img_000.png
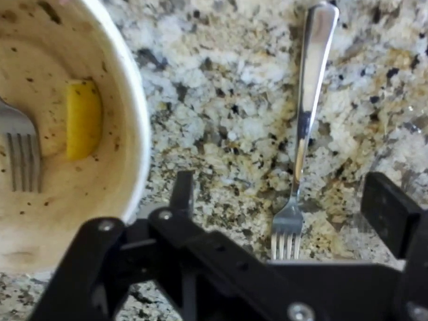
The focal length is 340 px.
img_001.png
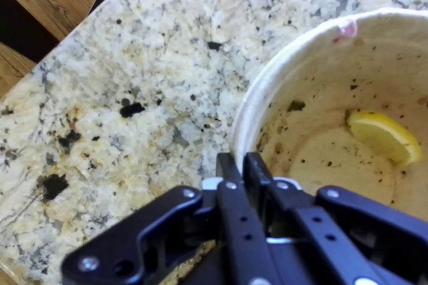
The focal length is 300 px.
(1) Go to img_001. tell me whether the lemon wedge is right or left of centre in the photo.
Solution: right
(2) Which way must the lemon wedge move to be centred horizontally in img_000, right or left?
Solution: right
